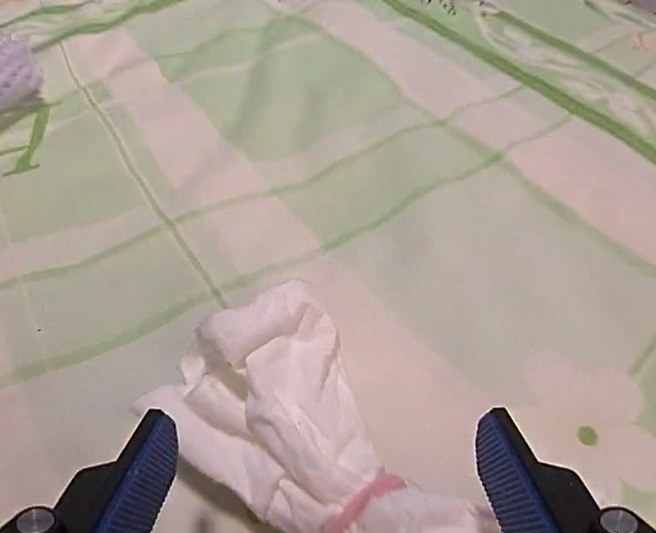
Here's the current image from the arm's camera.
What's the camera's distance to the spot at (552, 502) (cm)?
About 8.0 centimeters.
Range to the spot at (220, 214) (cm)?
About 23.4 centimeters.
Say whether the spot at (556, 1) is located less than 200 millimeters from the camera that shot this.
No.
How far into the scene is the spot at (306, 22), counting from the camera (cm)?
About 37.8 centimeters.
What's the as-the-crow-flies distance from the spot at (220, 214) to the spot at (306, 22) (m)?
About 0.221 meters.
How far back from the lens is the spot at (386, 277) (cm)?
About 21.6 centimeters.
